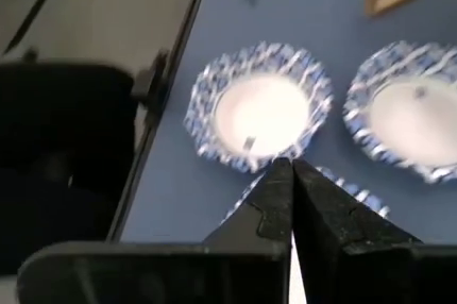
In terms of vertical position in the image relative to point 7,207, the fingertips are further up.
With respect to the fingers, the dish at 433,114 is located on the right.
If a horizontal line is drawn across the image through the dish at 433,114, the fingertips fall below it.
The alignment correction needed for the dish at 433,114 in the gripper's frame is 18.7 cm to the right and 8.5 cm down.
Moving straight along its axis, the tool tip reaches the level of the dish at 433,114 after 27.2 cm.
